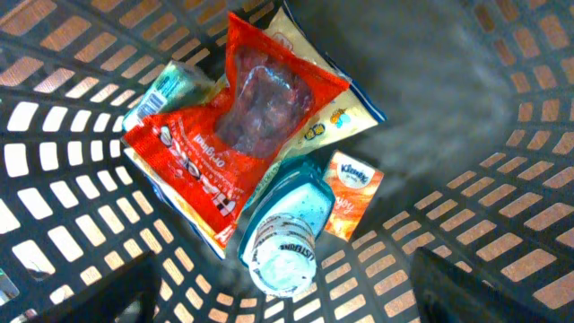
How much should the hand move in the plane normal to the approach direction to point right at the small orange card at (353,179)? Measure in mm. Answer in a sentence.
To line the gripper up with the small orange card at (353,179) in its own frame, it should move 62 millimeters to the right and 62 millimeters down.
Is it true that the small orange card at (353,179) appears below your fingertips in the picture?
No.
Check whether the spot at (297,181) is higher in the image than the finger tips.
Yes.
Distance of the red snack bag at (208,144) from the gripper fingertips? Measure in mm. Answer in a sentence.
The straight-line distance between the gripper tips and the red snack bag at (208,144) is 138 millimeters.
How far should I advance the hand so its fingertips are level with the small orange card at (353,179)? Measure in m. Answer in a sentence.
The fingertips would draw even with the small orange card at (353,179) after a forward move of 0.167 meters.
